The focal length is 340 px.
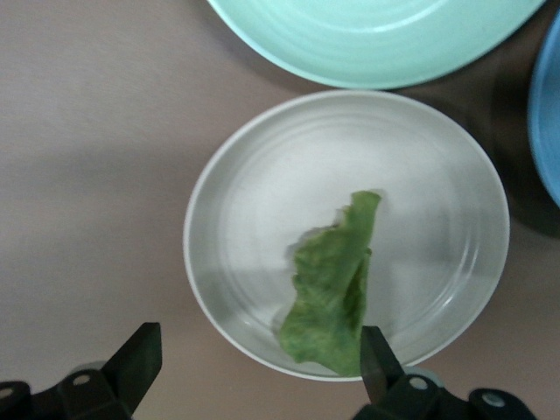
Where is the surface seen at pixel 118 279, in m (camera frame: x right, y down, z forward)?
(-0.123, 0.049, 0.252)

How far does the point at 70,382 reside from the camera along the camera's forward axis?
107mm

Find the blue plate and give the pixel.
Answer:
[548,115]

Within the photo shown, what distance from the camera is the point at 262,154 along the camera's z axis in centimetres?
20.8

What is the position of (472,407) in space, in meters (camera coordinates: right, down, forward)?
(0.054, 0.055, 0.095)

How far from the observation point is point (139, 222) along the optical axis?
0.236 m

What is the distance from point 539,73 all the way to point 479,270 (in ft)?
0.388

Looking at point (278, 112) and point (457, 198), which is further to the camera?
point (457, 198)

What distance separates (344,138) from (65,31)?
17.5 cm

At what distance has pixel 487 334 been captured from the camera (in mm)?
256

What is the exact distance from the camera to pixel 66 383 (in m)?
0.107

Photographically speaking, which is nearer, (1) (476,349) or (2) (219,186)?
(2) (219,186)

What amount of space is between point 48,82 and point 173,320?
183 mm

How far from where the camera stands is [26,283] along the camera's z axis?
0.840ft

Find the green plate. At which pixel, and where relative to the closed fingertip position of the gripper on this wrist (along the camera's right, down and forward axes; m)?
(377, 35), offset (0.061, -0.158, 0.016)

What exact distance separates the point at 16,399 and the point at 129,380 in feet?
0.107

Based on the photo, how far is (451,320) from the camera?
9.15 inches

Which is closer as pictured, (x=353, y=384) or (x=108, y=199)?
(x=108, y=199)

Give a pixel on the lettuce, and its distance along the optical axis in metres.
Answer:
(332,289), 0.199 metres

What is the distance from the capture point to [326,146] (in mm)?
208
